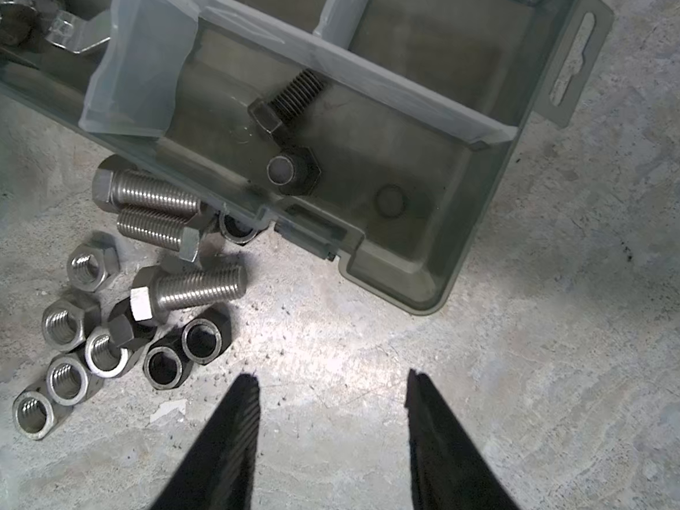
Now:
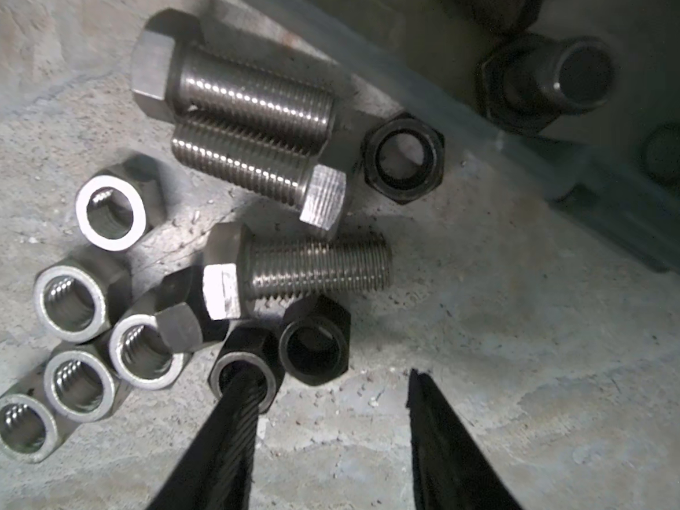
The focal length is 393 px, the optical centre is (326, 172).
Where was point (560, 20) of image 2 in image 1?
[319, 136]
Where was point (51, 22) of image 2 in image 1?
[57, 164]
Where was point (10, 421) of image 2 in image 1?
[25, 410]
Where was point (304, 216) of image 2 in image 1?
[182, 258]
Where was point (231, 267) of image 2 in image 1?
[145, 288]
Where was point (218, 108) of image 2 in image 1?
[140, 203]
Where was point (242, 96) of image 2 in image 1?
[150, 195]
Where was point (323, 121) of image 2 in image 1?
[193, 204]
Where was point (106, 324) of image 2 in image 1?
[83, 338]
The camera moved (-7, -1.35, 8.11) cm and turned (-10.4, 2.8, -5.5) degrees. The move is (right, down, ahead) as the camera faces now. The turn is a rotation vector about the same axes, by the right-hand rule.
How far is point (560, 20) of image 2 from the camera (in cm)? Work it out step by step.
In image 1: (319, 136)
Lens distortion: small, but non-square pixels can throw off triangulation
Depth by eye ≈ 10.2 cm
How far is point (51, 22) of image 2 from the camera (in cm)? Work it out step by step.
In image 1: (57, 164)
Lens distortion: small, but non-square pixels can throw off triangulation
Depth by eye ≈ 11.6 cm
